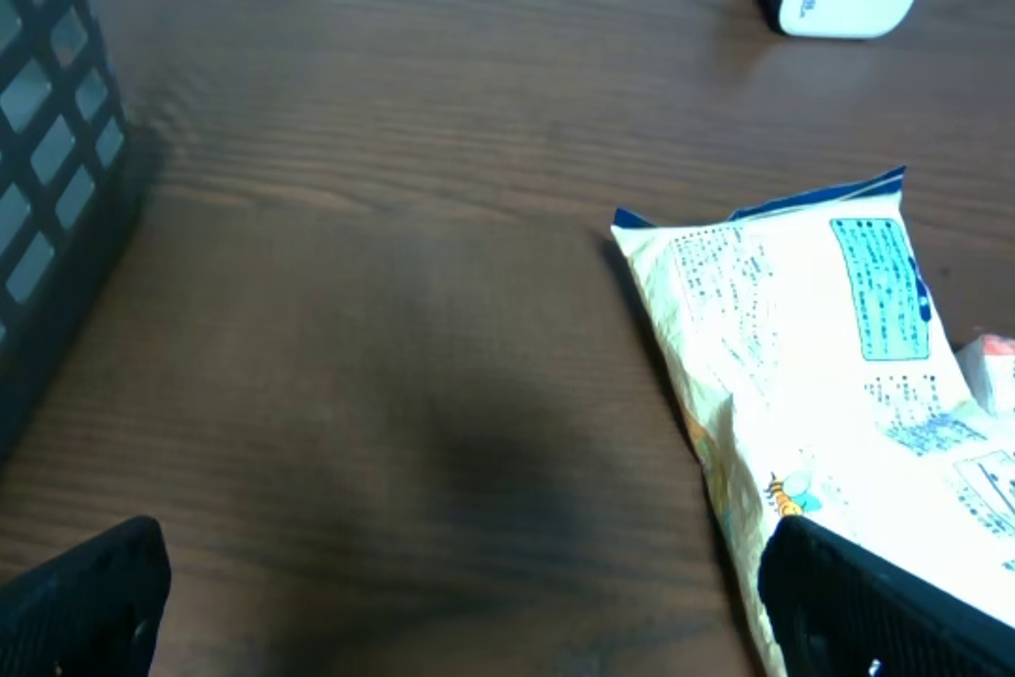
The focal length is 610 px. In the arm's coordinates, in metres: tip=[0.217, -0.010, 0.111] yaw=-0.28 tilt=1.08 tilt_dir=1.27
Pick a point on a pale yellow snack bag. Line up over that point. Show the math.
Pale yellow snack bag: pixel (809, 358)
Going straight down, the gripper lands at: (432, 663)
Gap right in the image ≈ 0.133 m
Gap up in the image ≈ 0.095 m
Image right, in the arm's axes = (cos(yaw), sin(yaw)) = (cos(-0.28), sin(-0.28)) = (0.961, -0.276)
Image up, in the arm's axes = (-sin(yaw), cos(yaw)) = (0.276, 0.961)
Move = gap right · image right + gap up · image up = 0.133 · (0.961, -0.276) + 0.095 · (0.276, 0.961) = (0.154, 0.055) m
Target = tip + move = (0.217, -0.010) + (0.154, 0.055) = (0.371, 0.045) m
Length of the move = √(0.154² + 0.055²) = 0.164 m
Lined up before moving (within 0.02 m)? 0.164 ≥ 0.02, so no
